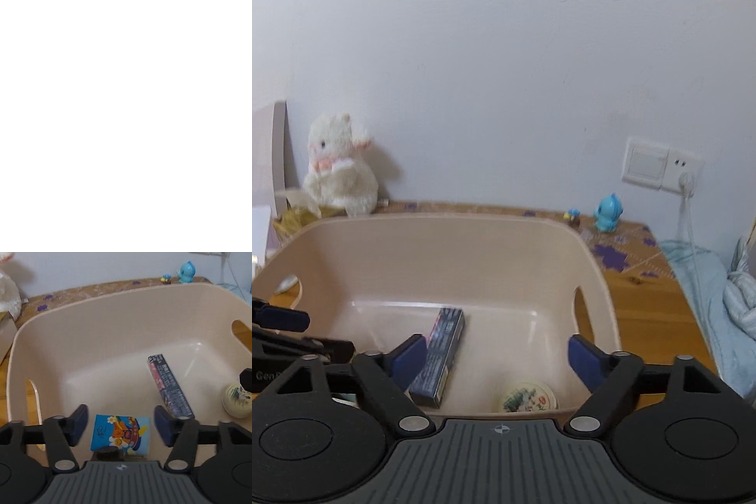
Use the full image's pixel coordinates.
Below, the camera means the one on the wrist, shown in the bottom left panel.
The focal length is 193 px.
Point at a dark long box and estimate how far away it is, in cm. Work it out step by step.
Pixel: (170, 387)
Edge pixels: (159, 393), (177, 383)
Apparent span = sqrt((177 - 159)^2 + (393 - 383)^2) = 21 px
Real span: about 2.8 cm
Depth = focal length * real span / apparent span = 193 * 2.8 / 21 = 25.7 cm
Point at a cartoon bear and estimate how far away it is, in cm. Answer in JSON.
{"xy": [120, 432], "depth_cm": 20.5}
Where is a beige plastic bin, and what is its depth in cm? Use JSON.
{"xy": [96, 316], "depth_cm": 23.7}
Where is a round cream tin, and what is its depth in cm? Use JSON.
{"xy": [240, 401], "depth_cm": 21.9}
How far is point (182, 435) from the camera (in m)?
0.081
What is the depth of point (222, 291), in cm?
25.3
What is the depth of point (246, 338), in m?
0.354
